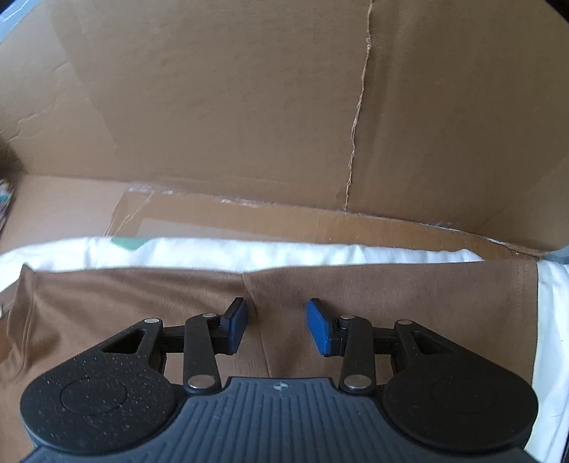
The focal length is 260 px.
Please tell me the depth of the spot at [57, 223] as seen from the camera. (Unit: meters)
Approx. 0.236 meters

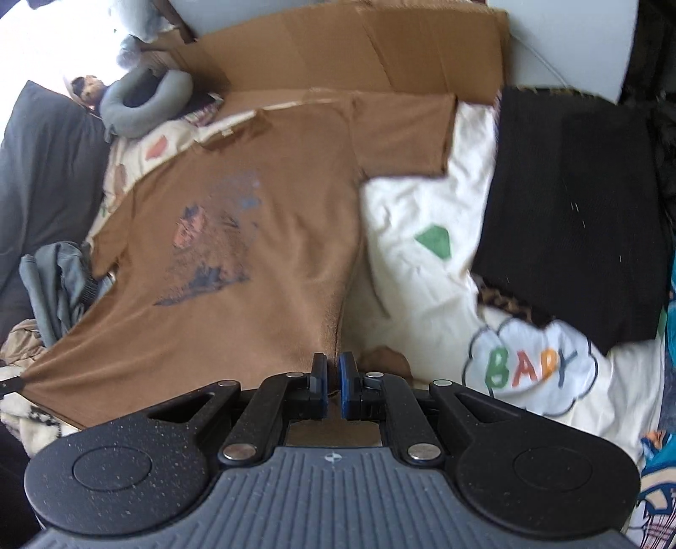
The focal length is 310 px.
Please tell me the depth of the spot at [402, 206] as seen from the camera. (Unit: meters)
Approx. 0.439 meters

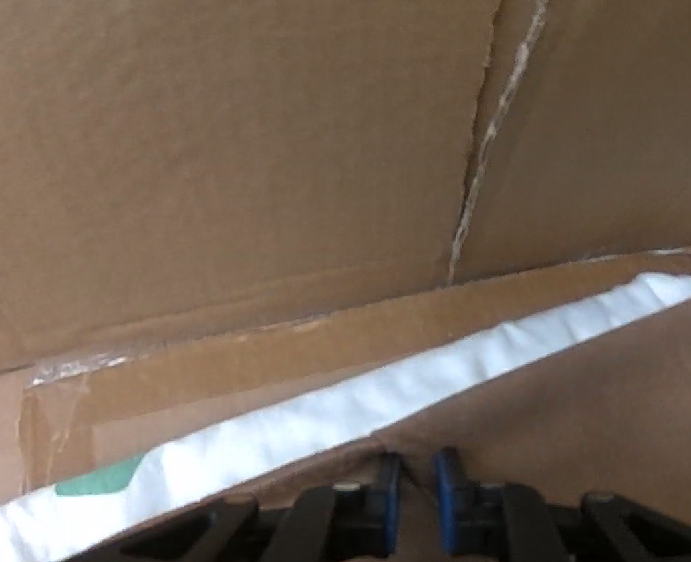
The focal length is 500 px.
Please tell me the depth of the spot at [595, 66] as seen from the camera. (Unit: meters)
Approx. 0.148 meters

